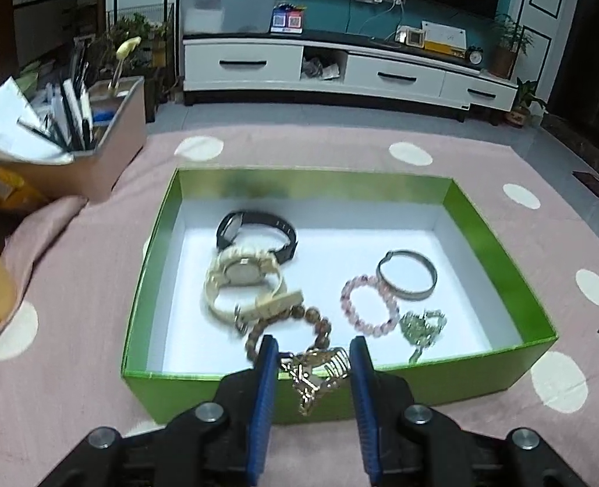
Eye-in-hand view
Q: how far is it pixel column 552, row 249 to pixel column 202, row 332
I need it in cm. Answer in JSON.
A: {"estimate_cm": 43.8}
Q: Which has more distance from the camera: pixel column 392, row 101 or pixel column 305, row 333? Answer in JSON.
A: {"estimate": "pixel column 392, row 101"}
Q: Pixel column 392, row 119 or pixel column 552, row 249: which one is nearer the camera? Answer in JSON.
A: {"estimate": "pixel column 552, row 249"}
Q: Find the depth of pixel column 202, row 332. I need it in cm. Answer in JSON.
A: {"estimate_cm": 26.2}
